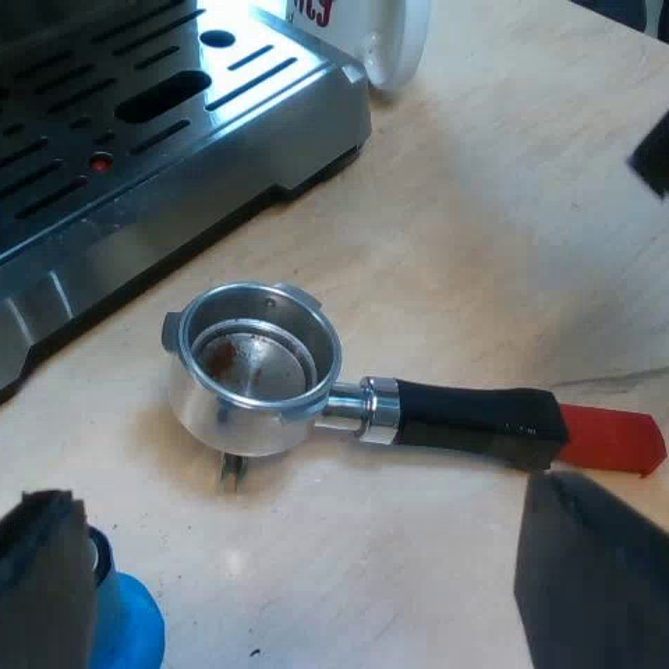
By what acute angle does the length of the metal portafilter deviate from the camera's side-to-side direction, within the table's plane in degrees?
7
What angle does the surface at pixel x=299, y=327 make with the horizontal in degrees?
71
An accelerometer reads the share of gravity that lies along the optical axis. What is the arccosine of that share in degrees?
43
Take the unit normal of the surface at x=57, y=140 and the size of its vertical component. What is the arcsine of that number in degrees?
88
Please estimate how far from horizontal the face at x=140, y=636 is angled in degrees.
43
